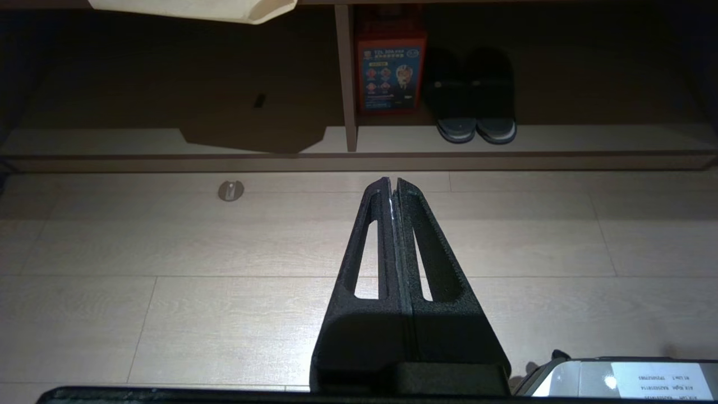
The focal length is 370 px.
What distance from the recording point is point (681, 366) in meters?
0.415

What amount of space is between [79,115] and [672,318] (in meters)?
1.345

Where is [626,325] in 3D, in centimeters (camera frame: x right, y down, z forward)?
(50.0, 22.0, 67.7)

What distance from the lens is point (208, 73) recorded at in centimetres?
90.9

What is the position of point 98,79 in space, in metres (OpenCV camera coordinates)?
(-0.664, -0.328, 0.914)

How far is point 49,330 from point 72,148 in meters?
0.393

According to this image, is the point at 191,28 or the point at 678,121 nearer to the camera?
the point at 678,121

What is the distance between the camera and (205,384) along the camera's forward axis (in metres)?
0.648

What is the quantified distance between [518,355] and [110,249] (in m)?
0.854

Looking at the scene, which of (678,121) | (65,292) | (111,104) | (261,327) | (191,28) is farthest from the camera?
(191,28)

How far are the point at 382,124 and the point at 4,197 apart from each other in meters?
0.902

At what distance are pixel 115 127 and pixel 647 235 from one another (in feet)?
3.962

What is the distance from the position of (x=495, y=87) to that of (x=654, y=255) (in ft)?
1.586

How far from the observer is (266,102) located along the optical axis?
0.860m

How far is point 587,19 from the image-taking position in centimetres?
96.0

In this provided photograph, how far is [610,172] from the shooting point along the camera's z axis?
834mm

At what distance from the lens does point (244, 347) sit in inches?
26.54

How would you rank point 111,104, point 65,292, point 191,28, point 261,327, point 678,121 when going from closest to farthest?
point 261,327 < point 65,292 < point 678,121 < point 111,104 < point 191,28

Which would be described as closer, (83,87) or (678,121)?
(678,121)

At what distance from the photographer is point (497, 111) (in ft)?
2.628

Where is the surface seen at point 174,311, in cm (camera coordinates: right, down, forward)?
(-36.5, 20.2, 71.1)

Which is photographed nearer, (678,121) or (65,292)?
(65,292)

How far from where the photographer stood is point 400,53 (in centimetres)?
69.9
